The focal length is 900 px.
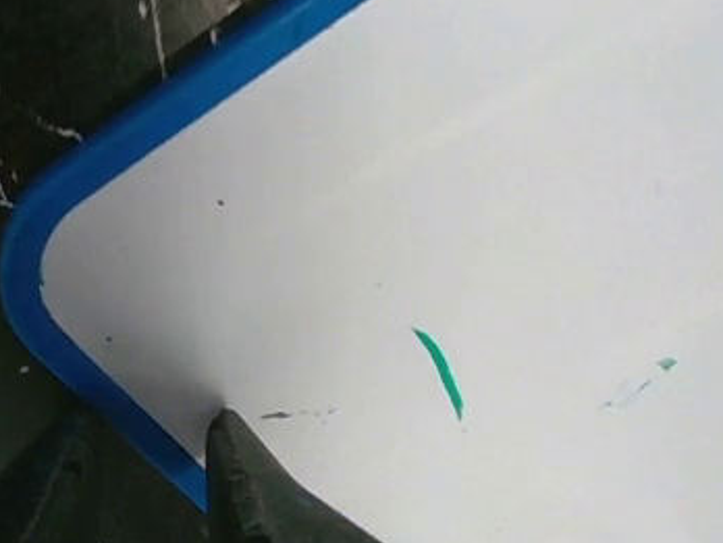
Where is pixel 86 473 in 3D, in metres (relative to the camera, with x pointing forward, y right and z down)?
(0.121, -0.039, 0.029)

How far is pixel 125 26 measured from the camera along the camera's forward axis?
11.2cm

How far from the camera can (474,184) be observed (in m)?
0.14

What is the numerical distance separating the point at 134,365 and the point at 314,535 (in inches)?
2.40

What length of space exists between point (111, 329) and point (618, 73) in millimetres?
82

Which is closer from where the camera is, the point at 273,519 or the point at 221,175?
the point at 273,519

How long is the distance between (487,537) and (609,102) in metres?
0.09

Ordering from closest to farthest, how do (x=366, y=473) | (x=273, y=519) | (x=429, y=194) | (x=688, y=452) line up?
(x=273, y=519), (x=429, y=194), (x=366, y=473), (x=688, y=452)

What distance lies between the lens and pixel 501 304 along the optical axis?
154mm

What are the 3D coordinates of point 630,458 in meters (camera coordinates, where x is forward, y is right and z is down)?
(0.185, 0.050, 0.036)

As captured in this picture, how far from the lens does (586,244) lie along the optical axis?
0.15 m

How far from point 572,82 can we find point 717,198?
0.117 feet

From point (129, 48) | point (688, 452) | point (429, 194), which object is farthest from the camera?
point (688, 452)

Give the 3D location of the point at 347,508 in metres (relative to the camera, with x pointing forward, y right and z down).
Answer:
(0.171, -0.003, 0.045)

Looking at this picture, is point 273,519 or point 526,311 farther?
point 526,311

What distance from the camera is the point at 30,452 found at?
4.30 inches

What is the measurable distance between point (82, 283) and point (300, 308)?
0.04 m

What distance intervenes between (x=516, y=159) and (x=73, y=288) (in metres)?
0.07

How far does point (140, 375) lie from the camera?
14.1 cm

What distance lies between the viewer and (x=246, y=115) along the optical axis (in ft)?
0.40

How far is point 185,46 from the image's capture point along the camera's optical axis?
0.12 metres

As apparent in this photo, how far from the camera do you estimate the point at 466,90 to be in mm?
131

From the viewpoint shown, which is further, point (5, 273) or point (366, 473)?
point (366, 473)
